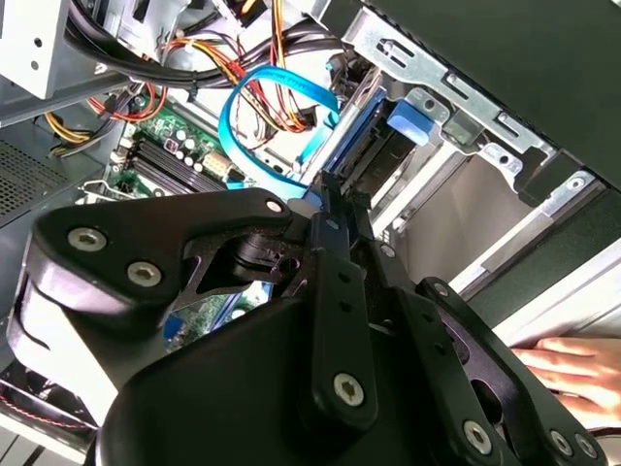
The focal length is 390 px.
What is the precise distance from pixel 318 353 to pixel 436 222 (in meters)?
0.236

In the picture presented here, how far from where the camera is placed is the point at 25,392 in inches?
12.42

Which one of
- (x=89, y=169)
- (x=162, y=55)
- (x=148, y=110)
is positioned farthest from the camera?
(x=89, y=169)

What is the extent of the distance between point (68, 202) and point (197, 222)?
0.311 metres

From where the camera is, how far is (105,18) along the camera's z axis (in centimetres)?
29.4

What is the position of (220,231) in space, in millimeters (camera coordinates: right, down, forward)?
(-22, 0, 95)

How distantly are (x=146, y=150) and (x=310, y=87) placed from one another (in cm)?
19.9

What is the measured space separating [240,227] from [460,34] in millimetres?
89

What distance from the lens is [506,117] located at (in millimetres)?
130

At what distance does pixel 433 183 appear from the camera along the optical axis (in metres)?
0.320

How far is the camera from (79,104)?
1.115 feet

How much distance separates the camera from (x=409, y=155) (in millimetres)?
160

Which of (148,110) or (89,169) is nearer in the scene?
(148,110)

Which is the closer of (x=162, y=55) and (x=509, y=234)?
(x=509, y=234)

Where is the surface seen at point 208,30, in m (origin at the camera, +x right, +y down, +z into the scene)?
(-0.074, -0.148, 0.281)

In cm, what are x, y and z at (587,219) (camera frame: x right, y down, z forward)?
(10.0, -0.4, 13.7)

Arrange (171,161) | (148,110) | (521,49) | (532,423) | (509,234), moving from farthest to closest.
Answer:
(171,161) > (148,110) > (509,234) > (521,49) > (532,423)

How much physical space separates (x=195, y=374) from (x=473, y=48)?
0.391 ft

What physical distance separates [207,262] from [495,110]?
0.348 feet

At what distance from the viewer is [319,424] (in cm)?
6.0

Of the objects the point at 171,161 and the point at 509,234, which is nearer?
the point at 509,234

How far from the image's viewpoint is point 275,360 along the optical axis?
72mm

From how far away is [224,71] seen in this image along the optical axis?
0.233 meters
